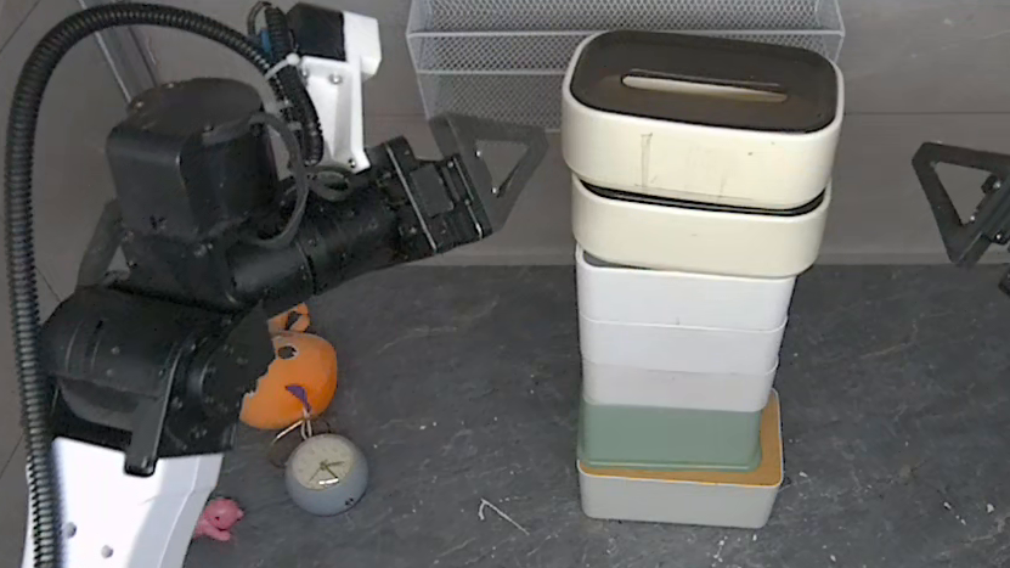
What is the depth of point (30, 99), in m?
0.370
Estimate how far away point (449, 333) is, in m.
1.159
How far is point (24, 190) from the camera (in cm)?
36.8
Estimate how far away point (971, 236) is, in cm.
47.5
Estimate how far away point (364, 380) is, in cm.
111.5
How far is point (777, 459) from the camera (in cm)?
92.0
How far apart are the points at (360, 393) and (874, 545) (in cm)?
63.1
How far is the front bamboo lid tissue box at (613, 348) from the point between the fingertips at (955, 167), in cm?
33.2
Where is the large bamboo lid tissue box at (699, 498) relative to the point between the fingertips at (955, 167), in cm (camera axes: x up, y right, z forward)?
-28.0, -12.0, 40.7
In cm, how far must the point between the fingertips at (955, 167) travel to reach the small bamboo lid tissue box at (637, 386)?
36.6
